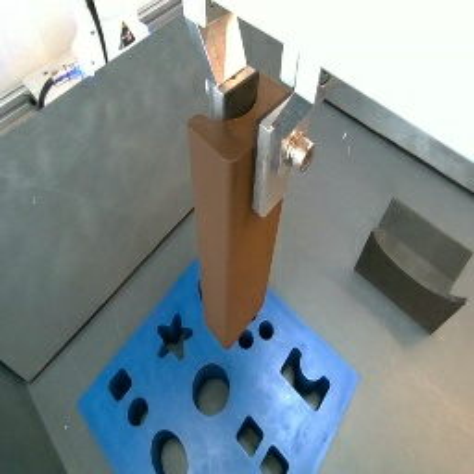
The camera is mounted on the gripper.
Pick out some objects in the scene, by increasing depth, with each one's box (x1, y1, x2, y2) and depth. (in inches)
- blue board with holes: [80, 263, 357, 474]; 12.6 in
- dark gray curved block: [356, 200, 472, 333]; 17.5 in

